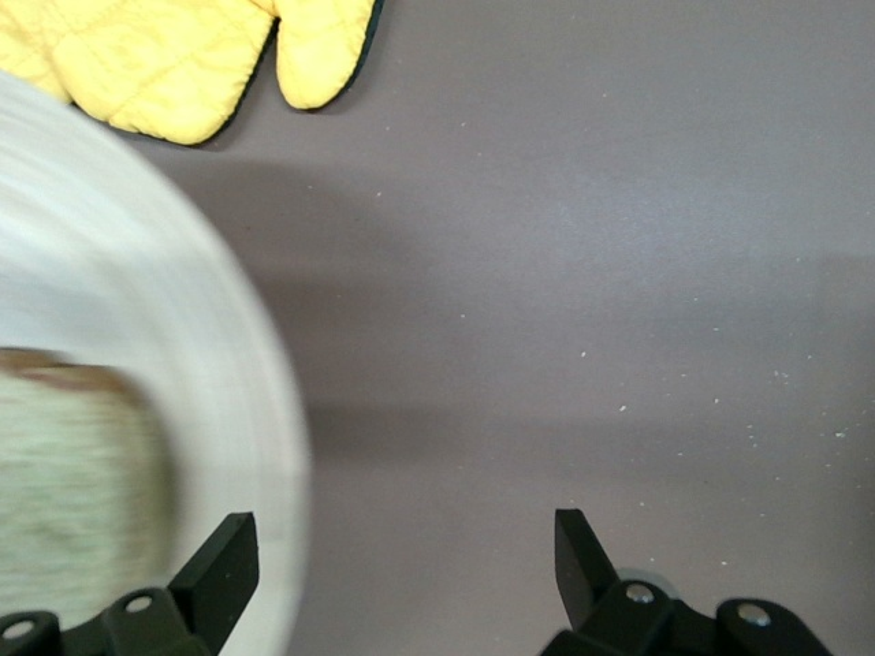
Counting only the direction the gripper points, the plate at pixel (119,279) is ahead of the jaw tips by 7.8 cm.
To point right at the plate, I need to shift 13.0 cm left and 7.4 cm up.
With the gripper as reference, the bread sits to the left.
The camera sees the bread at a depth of 21.1 cm.
